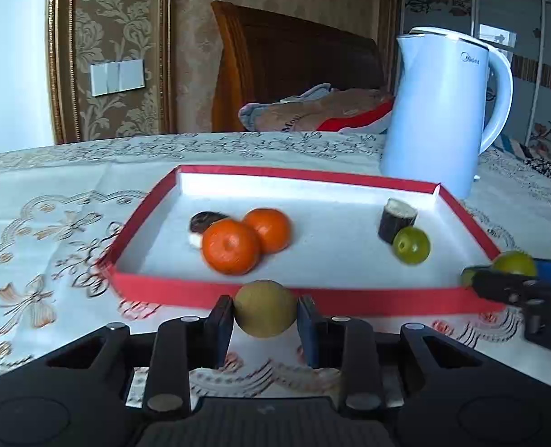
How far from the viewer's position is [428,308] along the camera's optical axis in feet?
0.745

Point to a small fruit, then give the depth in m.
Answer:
(410, 246), 0.275 m

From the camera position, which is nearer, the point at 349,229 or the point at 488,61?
the point at 349,229

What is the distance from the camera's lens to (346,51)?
1888 millimetres

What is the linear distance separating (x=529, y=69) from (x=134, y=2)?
138.56 inches

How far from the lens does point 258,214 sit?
11.18 inches

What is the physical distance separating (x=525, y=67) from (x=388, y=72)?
1.524 meters

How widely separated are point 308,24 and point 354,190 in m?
1.515

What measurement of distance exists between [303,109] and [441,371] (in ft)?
4.005

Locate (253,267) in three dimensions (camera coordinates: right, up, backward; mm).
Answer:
(-18, -36, -275)

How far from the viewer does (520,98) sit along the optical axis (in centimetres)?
261.3

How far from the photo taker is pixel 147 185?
403 millimetres

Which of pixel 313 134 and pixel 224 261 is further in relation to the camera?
pixel 313 134

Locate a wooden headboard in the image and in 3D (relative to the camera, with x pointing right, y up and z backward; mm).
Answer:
(290,57), at (71, 746, -1391)

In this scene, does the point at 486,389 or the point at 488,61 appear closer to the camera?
the point at 486,389

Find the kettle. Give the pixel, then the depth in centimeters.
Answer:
[443, 112], 39.3 centimeters

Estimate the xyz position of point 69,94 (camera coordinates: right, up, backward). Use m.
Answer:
(-0.534, 0.336, -0.715)

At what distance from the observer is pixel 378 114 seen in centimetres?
150.3

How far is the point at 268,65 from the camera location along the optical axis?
126.1cm

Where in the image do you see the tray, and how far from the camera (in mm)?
(343,302), 218 mm

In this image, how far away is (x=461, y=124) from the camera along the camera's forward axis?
39.5 cm

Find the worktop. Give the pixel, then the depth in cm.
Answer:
[19,210], 32.8 cm
